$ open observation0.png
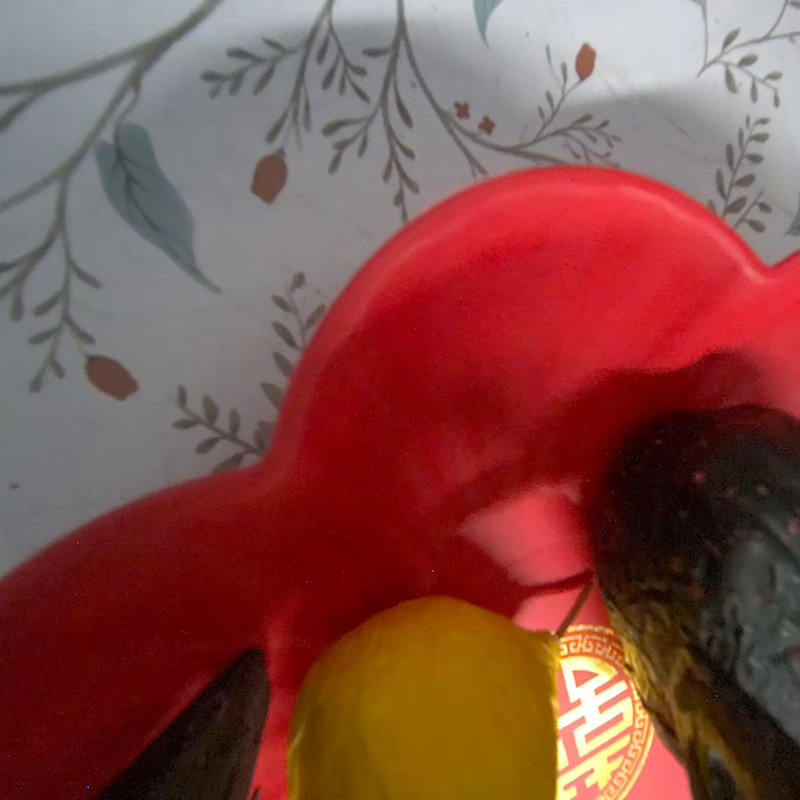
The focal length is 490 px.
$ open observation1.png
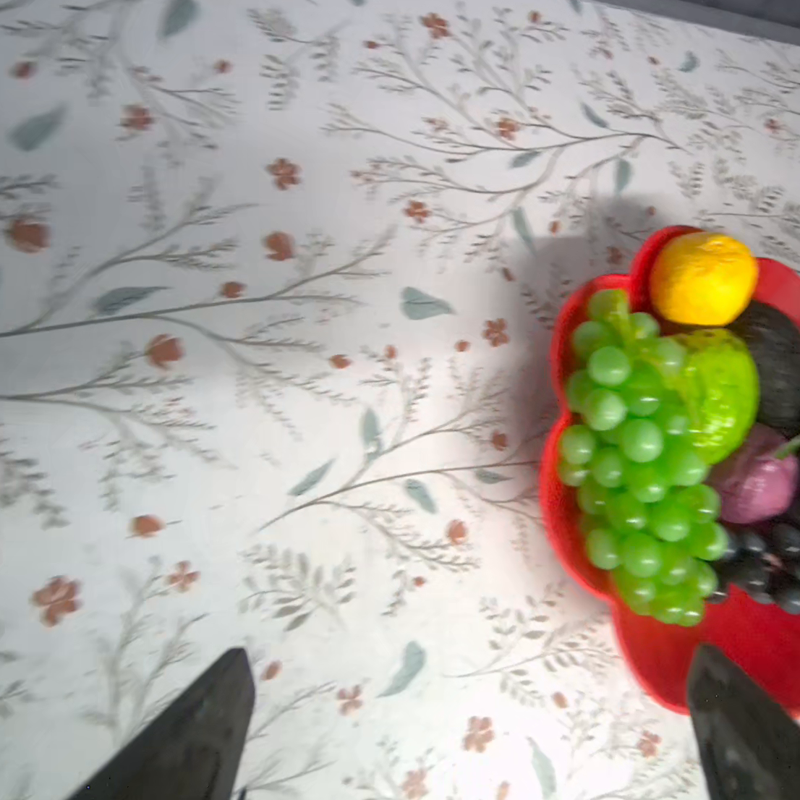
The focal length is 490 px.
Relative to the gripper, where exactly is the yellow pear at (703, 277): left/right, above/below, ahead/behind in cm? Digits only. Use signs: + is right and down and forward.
(12.8, -2.4, 19.5)
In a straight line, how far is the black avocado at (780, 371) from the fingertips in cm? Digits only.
27.2
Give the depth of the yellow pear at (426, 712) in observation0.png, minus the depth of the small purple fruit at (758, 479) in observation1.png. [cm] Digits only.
-19.2
